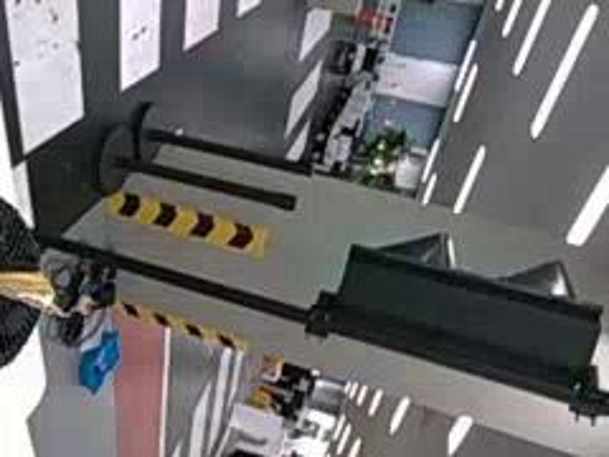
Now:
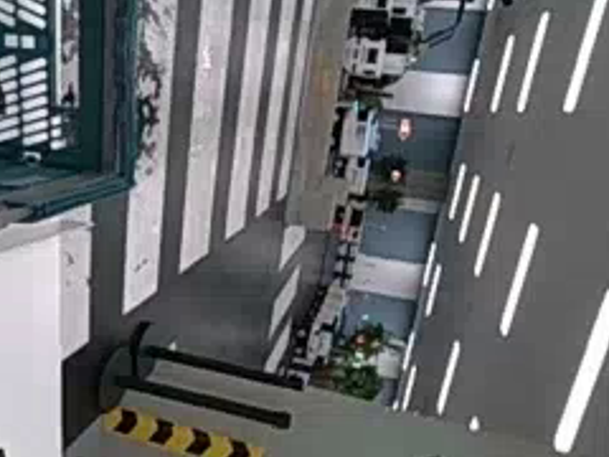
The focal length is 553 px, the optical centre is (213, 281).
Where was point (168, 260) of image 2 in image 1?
[171, 33]
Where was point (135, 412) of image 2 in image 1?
[138, 196]
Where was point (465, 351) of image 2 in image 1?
[490, 156]
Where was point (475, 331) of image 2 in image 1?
[505, 133]
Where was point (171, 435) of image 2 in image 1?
[174, 218]
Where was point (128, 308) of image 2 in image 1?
[126, 84]
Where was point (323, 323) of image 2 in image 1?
[344, 127]
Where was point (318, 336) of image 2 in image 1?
[337, 140]
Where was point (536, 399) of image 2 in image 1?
[556, 201]
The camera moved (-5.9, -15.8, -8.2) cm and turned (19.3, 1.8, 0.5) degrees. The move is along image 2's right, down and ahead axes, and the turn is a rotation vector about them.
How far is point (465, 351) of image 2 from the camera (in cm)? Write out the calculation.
In image 1: (490, 156)
Lens distortion: small
Corrected for the turn = (490, 156) rotated by (-19.3, -1.8, -0.5) degrees = (463, 343)
Shift in y = 343 − 351 = -8 px, too small to triangulate
Depth by eye ≈ 782.4 cm
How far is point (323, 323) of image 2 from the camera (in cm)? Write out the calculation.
In image 1: (344, 127)
Lens distortion: small
Corrected for the turn = (344, 127) rotated by (-19.3, -1.8, -0.5) degrees = (321, 317)
Shift in y = 317 − 323 = -6 px, too small to triangulate
Depth by eye ≈ 1076.7 cm
